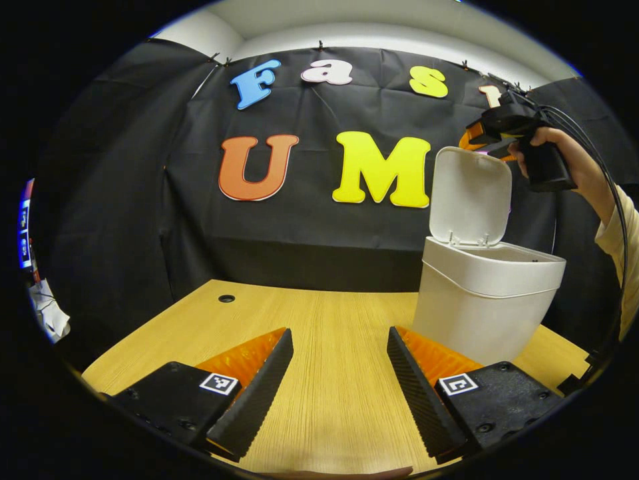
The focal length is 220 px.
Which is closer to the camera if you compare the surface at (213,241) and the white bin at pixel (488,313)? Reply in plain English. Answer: From the camera's viewpoint, the closer of the surface at (213,241) and the white bin at pixel (488,313) is the white bin at pixel (488,313).
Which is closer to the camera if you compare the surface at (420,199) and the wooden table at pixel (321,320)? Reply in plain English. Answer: From the camera's viewpoint, the closer of the surface at (420,199) and the wooden table at pixel (321,320) is the wooden table at pixel (321,320).
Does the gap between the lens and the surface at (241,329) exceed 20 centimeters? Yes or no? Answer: yes
